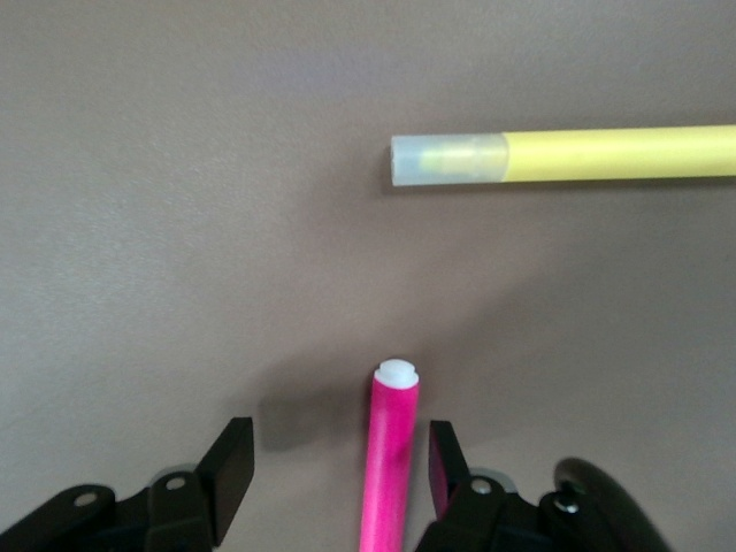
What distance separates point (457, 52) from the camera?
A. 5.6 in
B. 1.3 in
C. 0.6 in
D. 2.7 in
A. 5.6 in
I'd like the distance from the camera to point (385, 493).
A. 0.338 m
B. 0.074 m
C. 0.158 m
C. 0.158 m
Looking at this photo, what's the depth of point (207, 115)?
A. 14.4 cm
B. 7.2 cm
A. 14.4 cm
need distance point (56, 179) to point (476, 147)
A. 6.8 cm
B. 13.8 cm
B. 13.8 cm
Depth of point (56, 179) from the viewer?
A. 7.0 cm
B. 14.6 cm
B. 14.6 cm
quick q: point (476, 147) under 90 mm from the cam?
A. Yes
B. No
B. No
